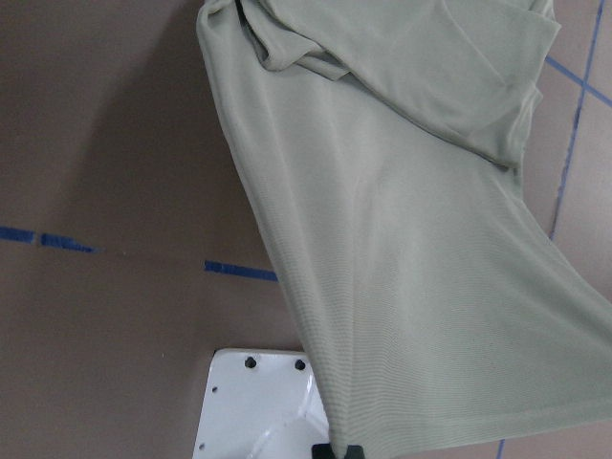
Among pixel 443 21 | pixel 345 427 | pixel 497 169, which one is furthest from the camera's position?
pixel 497 169

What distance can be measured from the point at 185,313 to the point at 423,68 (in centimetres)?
34.8

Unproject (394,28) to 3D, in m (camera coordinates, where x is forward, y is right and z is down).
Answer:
(0.448, 0.089, -0.206)

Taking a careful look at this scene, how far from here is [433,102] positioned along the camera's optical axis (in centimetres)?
48.3

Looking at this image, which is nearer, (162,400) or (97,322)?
(97,322)

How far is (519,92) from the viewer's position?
21.54 inches

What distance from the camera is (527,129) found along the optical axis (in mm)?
560

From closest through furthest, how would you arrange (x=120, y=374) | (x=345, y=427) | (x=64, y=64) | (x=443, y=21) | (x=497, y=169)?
1. (x=345, y=427)
2. (x=64, y=64)
3. (x=120, y=374)
4. (x=443, y=21)
5. (x=497, y=169)

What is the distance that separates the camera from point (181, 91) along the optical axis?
1.267 feet

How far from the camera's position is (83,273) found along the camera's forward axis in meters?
0.362

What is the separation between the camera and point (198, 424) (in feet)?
1.358

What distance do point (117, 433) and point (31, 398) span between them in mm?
76

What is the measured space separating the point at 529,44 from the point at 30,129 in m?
0.562

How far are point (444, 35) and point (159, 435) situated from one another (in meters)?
0.497

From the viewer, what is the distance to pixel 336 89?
410 mm

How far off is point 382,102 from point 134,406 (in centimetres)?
37.0

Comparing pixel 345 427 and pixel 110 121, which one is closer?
pixel 345 427

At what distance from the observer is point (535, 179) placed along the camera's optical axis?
62.2cm

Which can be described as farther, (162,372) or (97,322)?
(162,372)

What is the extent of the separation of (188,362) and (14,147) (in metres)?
0.227

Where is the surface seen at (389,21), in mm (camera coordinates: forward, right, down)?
(443, 83, -210)

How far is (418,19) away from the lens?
0.466 m

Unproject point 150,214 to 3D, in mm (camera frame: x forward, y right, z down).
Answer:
(383, -134, -15)
